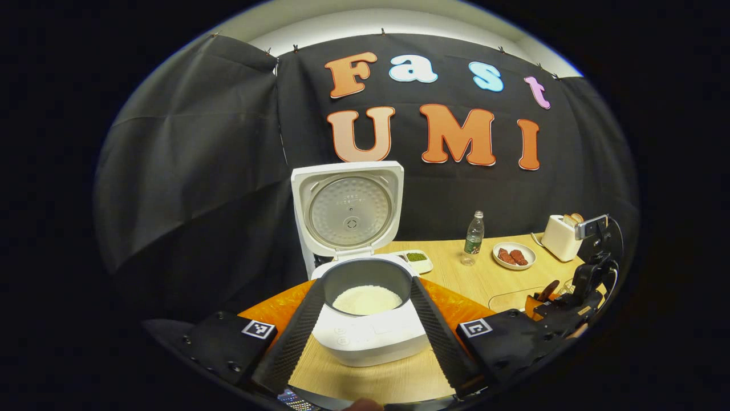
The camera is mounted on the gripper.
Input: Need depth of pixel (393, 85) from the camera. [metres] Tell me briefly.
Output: Roughly 0.670m from the viewpoint.
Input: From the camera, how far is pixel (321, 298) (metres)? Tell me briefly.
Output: Estimated at 0.133m.
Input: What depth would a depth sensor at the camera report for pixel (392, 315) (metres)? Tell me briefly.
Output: About 0.254m from the camera.
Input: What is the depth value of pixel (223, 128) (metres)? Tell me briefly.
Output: Looks like 0.478m.
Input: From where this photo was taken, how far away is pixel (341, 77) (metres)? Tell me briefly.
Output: The depth is 0.703m.
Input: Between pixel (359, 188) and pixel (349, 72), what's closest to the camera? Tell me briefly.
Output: I'd say pixel (359, 188).
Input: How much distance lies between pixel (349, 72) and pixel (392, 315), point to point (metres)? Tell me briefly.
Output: ~1.088m
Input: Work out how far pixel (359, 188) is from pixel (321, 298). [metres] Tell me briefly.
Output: Looks like 0.292m.
